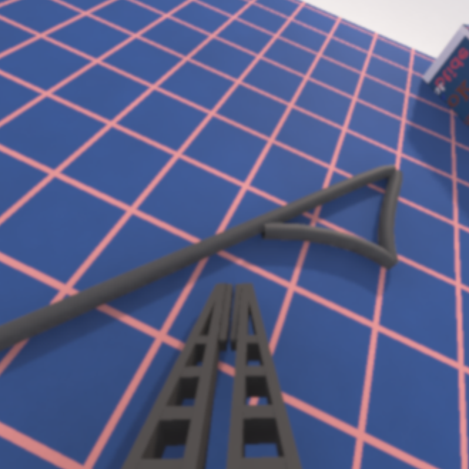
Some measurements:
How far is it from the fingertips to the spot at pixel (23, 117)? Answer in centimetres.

11.8 cm

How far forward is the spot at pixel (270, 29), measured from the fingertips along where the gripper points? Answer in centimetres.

17.3 cm

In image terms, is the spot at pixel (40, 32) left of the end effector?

Yep

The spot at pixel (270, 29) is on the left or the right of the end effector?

Right

